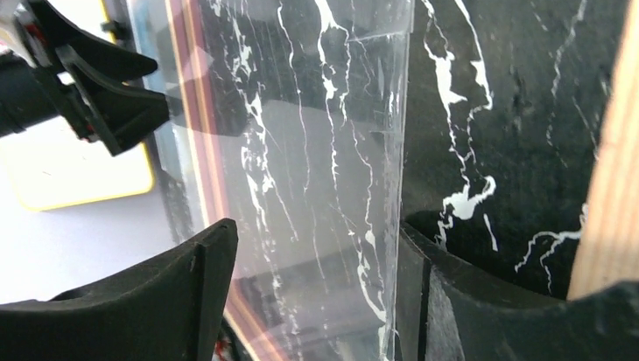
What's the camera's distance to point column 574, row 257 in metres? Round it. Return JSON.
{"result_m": 0.09}
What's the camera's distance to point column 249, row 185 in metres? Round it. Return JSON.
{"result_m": 0.29}
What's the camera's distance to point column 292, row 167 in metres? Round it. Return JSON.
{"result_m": 0.22}
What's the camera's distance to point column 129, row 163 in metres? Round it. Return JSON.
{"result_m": 0.67}
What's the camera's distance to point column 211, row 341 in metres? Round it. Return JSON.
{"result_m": 0.12}
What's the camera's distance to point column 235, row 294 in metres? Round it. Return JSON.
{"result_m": 0.40}
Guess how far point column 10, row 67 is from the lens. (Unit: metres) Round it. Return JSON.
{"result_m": 0.31}
